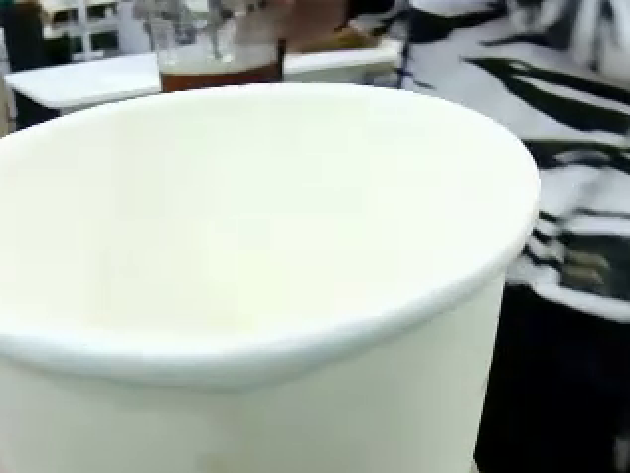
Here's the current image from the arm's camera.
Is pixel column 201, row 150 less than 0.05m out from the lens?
no
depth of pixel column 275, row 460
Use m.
0.06m
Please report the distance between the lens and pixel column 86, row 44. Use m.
4.64m
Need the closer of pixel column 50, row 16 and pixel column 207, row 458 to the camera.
pixel column 207, row 458
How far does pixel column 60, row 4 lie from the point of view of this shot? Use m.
4.41m
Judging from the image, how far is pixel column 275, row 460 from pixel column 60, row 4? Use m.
4.91m
